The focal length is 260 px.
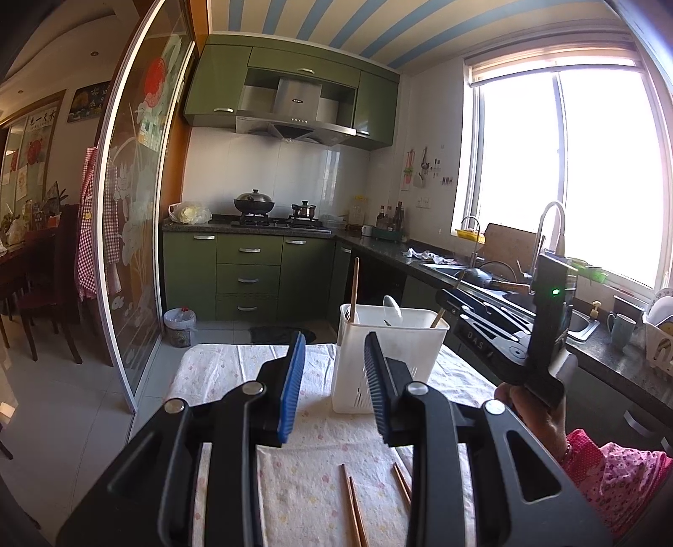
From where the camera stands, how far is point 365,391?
0.338m

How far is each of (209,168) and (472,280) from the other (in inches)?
84.90

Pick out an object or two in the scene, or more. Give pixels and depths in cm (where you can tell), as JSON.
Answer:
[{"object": "sink", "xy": [439, 267]}, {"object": "flowered tablecloth", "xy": [303, 484], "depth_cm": 22.3}, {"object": "white slotted utensil holder", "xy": [391, 349], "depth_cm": 31.4}]

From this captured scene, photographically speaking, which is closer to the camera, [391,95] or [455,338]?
[455,338]

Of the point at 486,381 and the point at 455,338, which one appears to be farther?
the point at 455,338

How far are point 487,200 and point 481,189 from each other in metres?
0.092

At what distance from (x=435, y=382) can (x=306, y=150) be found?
89.66 inches

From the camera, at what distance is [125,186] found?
860 mm

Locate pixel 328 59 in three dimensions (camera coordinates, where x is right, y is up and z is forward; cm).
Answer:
(-4.8, 182.7, 160.5)

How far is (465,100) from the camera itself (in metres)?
1.343

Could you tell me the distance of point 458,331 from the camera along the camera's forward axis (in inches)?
8.23

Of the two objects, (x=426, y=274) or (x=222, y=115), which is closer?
(x=426, y=274)

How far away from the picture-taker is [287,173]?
86.75 inches

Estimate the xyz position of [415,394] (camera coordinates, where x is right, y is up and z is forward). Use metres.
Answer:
(0.025, -0.037, 0.072)

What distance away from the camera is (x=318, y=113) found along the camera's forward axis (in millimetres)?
2089

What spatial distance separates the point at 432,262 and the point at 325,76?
1.728 m

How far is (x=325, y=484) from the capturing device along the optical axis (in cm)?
22.6

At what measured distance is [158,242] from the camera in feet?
4.883
